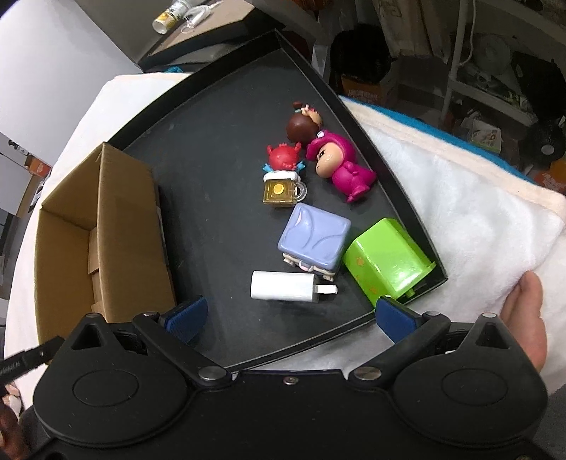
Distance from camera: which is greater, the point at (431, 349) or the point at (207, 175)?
point at (207, 175)
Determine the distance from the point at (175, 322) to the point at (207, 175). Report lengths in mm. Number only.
221
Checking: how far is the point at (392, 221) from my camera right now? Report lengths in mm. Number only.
183
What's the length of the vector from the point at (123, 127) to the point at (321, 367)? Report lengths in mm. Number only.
411
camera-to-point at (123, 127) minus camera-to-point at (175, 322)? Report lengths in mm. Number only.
227
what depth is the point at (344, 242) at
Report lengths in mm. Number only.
185
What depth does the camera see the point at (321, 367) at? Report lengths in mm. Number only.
195
